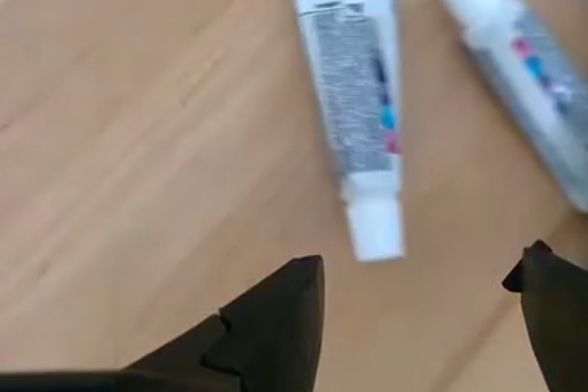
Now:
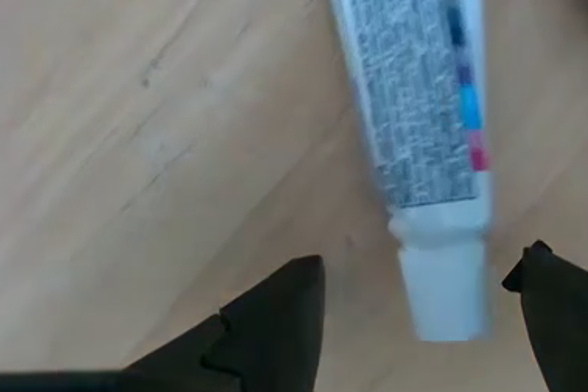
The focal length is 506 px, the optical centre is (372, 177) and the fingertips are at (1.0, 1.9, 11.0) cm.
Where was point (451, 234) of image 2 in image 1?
[378, 190]
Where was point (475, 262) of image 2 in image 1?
[393, 213]
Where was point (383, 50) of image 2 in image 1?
[337, 83]
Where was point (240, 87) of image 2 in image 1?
[245, 106]
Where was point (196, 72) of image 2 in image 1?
[217, 97]
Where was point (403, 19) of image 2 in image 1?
[349, 65]
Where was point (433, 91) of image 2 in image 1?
[366, 106]
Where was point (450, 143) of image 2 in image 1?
[376, 136]
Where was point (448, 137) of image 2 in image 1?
[375, 133]
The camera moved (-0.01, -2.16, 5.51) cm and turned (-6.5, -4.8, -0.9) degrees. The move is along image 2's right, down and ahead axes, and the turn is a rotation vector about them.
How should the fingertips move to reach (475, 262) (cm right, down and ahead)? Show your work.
Same point in image 1: (393, 213)
Lens distortion: small
Corrected for the turn = (393, 213) rotated by (6.5, 4.8, 0.9) degrees = (436, 156)
Disparity in y = 156 - 262 = -106 px
Pixels from centre = 156 - 177 = -21 px
Depth = (focal length · move down - pixels from centre · move ahead) / disparity = (506 · (-2.16) - (-21) · 5.51) / (-106) = (-1092.96 - (-115.71)) / (-106) = -977.25 / (-106) = 9.2 cm
Right of the camera = (x - centre x) · depth / focal length = (475 - 372) · 9.2 / 506 = 1.9 cm
Down from the camera = (y - centre y) · depth / focal length = (262 - 177) · 9.2 / 506 = 1.5 cm
Offset = (right, down, depth) - fingertips = (1.9, 1.5, 9.2) - (1.0, 1.9, 11.0) = (0.9, -0.4, -1.8) cm
Between the fingers? yes
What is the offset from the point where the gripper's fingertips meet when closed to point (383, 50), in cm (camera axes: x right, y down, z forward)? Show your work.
Same point in image 1: (337, 83)
Lens distortion: small
Corrected for the turn = (337, 83) rotated by (6.5, 4.8, 0.9) degrees = (381, 22)
Disparity in y = 22 - 50 = -28 px
Pixels from centre = 22 - 177 = -155 px
Depth = (focal length · move down - pixels from centre · move ahead) / disparity = (506 · (-2.16) - (-155) · 5.51) / (-28) = (-1092.96 - (-854.05)) / (-28) = -238.91 / (-28) = 8.5 cm
Right of the camera = (x - centre x) · depth / focal length = (383 - 372) · 8.5 / 506 = 0.2 cm
Down from the camera = (y - centre y) · depth / focal length = (50 - 177) · 8.5 / 506 = -2.1 cm
Offset = (right, down, depth) - fingertips = (0.2, -2.1, 8.5) - (1.0, 1.9, 11.0) = (-0.8, -4.0, -2.5) cm
Between the fingers? no
